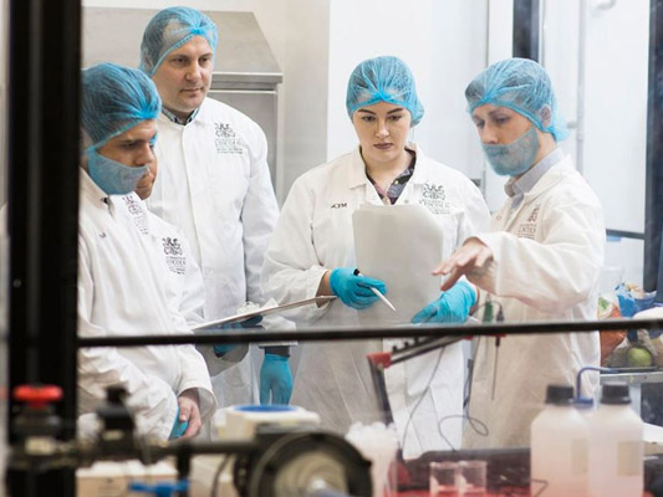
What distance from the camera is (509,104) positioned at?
2529 mm

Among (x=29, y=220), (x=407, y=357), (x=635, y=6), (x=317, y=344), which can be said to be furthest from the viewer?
(x=635, y=6)

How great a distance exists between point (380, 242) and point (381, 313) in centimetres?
16

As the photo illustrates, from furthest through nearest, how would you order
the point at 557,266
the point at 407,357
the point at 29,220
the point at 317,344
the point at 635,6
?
1. the point at 635,6
2. the point at 317,344
3. the point at 557,266
4. the point at 407,357
5. the point at 29,220

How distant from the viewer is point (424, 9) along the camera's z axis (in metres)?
3.83

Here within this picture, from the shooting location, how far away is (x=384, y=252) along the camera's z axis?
2599 millimetres

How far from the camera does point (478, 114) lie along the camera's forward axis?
8.60 feet

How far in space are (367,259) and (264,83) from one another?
1.25 m

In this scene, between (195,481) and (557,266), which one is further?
(557,266)

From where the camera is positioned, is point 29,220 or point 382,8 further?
point 382,8

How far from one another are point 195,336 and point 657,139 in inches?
85.6

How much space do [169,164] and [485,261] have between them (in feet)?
3.97

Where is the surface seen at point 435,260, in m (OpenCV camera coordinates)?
(0.23, 0.03, 2.52)

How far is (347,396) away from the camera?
2.39 meters

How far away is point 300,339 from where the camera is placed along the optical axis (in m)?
1.45

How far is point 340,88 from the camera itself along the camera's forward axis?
368cm

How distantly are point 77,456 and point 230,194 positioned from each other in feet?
6.60

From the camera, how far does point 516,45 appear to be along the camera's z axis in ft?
12.3

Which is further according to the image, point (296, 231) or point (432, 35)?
point (432, 35)

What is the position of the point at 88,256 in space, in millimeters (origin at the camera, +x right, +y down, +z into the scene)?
(-412, 14, 1964)

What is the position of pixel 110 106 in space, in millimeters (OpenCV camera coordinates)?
(-404, -260, 2105)

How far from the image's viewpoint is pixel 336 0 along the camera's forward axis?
147 inches

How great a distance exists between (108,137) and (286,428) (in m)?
0.98
